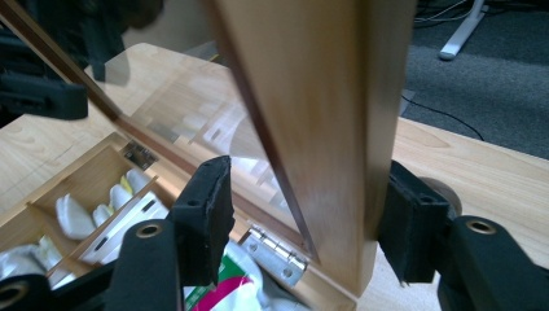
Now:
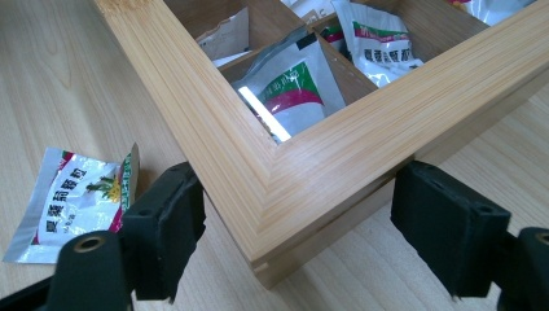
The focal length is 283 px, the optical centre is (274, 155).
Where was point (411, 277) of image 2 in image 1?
out of view
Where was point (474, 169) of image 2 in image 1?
out of view
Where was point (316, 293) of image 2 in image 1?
out of view
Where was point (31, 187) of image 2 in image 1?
out of view
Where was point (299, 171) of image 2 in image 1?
out of view
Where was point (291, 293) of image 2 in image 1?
out of view
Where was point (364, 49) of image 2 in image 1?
out of view
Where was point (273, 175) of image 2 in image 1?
out of view
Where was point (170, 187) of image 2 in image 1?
on the gripper
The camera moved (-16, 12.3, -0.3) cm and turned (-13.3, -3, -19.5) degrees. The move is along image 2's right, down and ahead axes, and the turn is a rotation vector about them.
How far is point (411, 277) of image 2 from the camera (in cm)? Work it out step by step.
Same point in image 1: out of view, so can't triangulate
Estimated depth ≈ 15.1 cm
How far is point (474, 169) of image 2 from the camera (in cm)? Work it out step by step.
Same point in image 1: out of view, so can't triangulate
Estimated depth ≈ 18.0 cm
